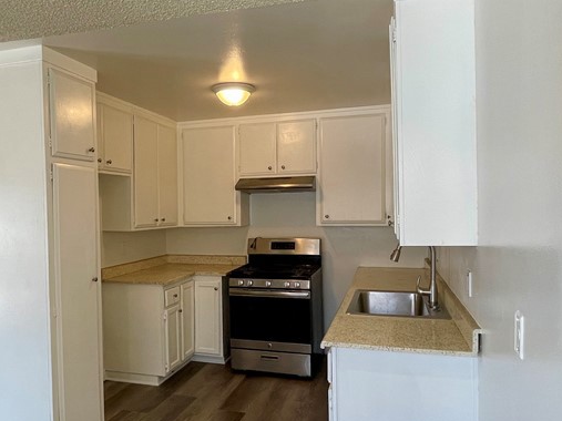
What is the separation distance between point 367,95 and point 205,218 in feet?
6.28

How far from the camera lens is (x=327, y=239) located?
433 centimetres

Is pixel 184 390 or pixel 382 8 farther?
pixel 184 390

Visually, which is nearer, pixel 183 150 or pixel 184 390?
pixel 184 390

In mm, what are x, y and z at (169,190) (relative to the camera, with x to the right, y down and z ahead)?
(-1139, -196, 4130)

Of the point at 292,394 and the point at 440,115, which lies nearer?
the point at 440,115

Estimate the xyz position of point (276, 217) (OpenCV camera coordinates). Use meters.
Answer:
(-0.08, 0.08, 4.44)

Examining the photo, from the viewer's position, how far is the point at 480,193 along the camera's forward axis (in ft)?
5.73

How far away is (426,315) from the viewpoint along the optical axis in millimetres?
2714

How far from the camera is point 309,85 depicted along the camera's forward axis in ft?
10.5

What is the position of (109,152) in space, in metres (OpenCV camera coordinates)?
(-1.34, -0.44, 3.17)

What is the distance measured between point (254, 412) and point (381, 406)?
144cm

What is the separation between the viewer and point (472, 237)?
5.94 feet

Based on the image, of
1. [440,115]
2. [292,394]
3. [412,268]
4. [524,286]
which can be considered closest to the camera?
[524,286]

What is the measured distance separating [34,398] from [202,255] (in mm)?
2475

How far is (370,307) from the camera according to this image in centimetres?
303

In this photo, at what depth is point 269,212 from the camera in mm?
4458

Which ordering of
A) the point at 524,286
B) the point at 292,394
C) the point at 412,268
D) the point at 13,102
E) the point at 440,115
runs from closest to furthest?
the point at 524,286
the point at 440,115
the point at 13,102
the point at 292,394
the point at 412,268

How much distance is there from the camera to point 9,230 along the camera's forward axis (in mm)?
2262

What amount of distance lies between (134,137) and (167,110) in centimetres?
42

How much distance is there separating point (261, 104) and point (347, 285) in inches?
75.9

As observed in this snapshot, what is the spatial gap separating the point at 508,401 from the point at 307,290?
7.82ft

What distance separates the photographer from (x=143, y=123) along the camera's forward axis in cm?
369
